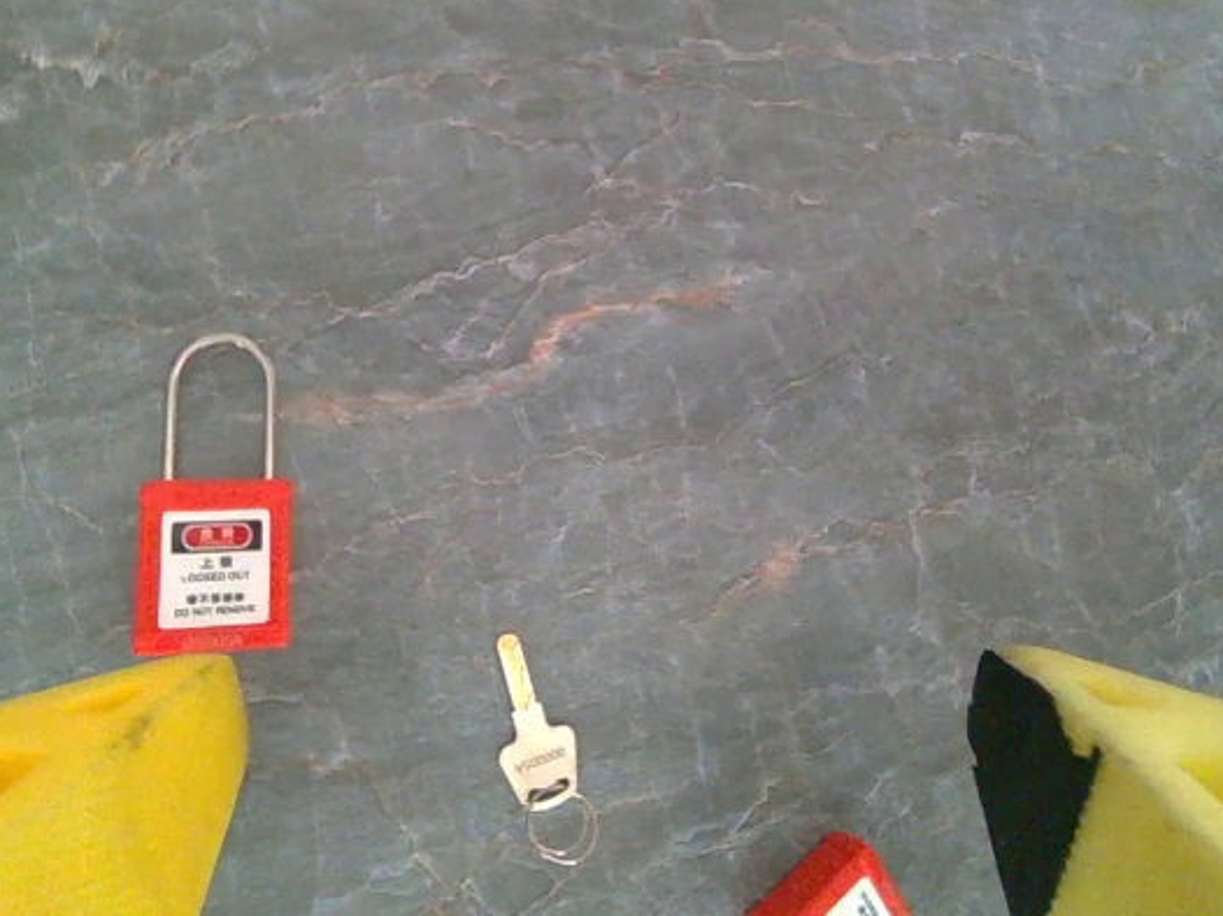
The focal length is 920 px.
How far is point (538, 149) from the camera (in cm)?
32.3
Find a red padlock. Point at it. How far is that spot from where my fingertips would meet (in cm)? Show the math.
Where the fingertips would meet: pixel (604, 698), depth ≈ 9.4 cm
Red padlock: pixel (215, 533), depth ≈ 24.3 cm
Ahead = object depth − fingertip depth = 24.3 − 9.4 = 14.9 cm
Right of the fingertips ≈ -10.2 cm
Down from the fingertips ≈ 1.2 cm
Straight-line distance = √(ahead² + right² + down²) = √(14.9² + (-10.2)² + 1.2²) = 18.1 cm
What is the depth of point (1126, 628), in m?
0.373
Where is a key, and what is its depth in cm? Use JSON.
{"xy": [540, 763], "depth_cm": 27.9}
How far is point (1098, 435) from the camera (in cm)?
38.9
